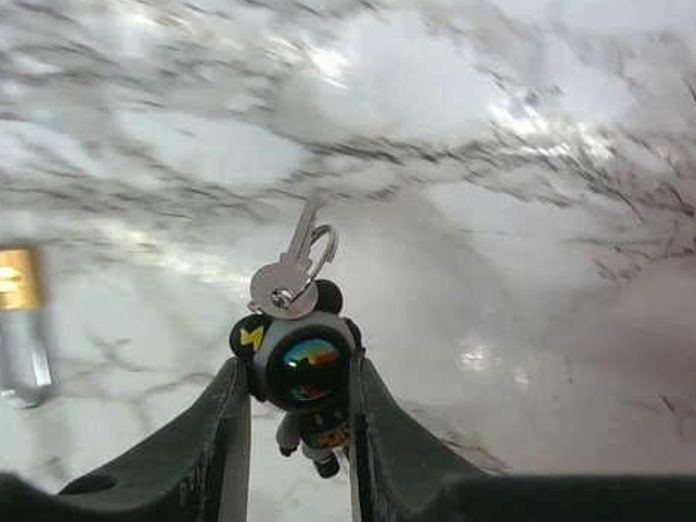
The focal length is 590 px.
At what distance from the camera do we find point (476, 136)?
0.21 m

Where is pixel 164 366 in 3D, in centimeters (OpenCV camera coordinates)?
(-7.9, 4.5, 24.5)

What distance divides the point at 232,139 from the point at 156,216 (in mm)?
44

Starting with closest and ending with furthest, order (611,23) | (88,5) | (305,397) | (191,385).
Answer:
(305,397) < (611,23) < (88,5) < (191,385)

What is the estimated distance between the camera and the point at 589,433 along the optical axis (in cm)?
22.3

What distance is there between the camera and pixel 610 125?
7.85 inches

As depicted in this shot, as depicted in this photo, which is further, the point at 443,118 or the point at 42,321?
the point at 42,321

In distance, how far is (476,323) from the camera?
0.723 feet

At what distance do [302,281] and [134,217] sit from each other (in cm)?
12.2

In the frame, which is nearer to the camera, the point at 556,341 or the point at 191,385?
the point at 556,341

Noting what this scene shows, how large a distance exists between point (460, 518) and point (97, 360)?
9.64 inches

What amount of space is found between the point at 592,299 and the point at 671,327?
29 millimetres

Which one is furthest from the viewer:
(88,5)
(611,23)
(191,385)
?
(191,385)

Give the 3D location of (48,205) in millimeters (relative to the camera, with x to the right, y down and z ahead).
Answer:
(-124, -23, 237)

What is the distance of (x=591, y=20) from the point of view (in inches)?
7.63

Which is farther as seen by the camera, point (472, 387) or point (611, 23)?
point (472, 387)

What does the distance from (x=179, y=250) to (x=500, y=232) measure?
0.406 feet

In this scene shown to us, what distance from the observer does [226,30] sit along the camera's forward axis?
0.21m

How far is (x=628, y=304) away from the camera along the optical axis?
0.21 meters

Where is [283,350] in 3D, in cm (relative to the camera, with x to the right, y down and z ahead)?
(-1.5, 2.0, 13.2)

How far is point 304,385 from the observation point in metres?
0.14

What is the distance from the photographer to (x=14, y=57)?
0.23m

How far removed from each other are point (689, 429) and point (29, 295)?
265 millimetres
